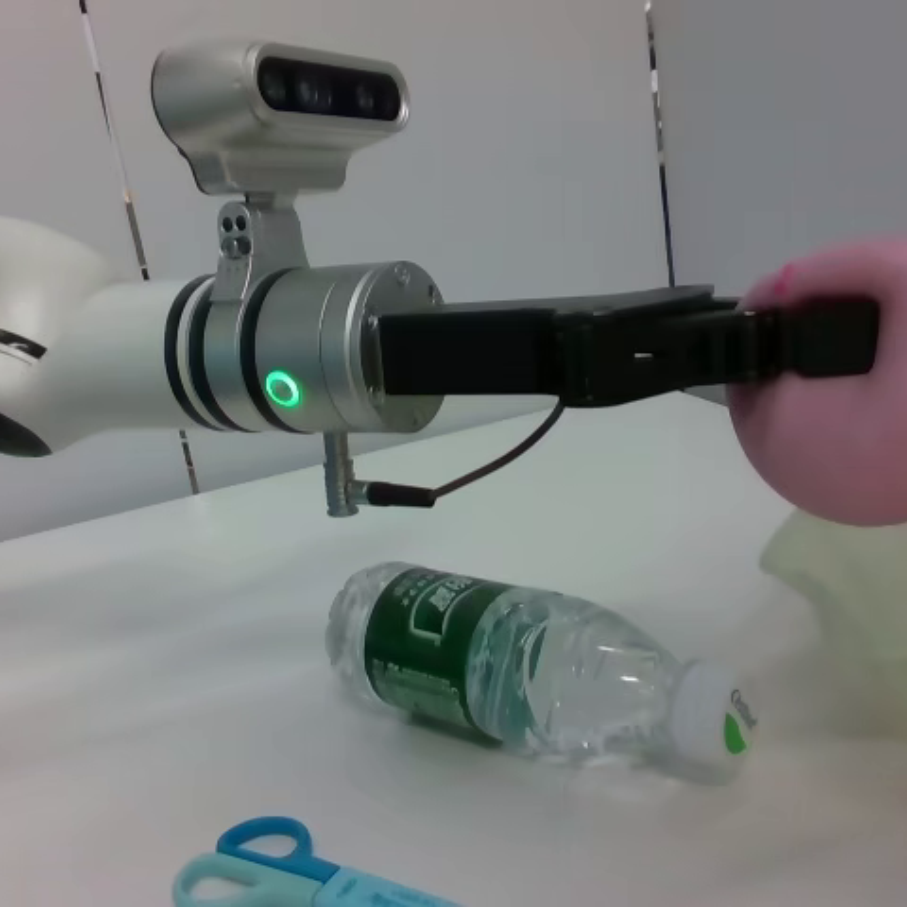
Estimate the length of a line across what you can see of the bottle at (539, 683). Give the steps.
Physical span ~ 5.9 cm
Opposite edges: (523, 750), (561, 596)
Span in the image = sqrt((561 - 523)**2 + (750 - 596)**2) = 159 px
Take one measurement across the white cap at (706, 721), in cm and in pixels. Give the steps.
Physical span ~ 2.6 cm
Opposite edges: (672, 712), (750, 734)
Span in the image = sqrt((750 - 672)**2 + (734 - 712)**2) = 81 px
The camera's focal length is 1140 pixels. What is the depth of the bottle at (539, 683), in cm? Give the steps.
Distance = focal length * physical span / span in the image = 1140 * 5.9 / 159 = 42.3 cm
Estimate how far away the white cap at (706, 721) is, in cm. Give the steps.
Distance = focal length * physical span / span in the image = 1140 * 2.6 / 81 = 36.6 cm
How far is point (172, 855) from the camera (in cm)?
41.3
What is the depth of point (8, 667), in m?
0.590
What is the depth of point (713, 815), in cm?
38.9
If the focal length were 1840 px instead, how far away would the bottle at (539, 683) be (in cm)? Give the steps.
Distance = focal length * physical span / span in the image = 1840 * 5.9 / 159 = 68.3 cm
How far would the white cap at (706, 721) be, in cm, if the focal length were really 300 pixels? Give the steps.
Distance = focal length * physical span / span in the image = 300 * 2.6 / 81 = 9.6 cm
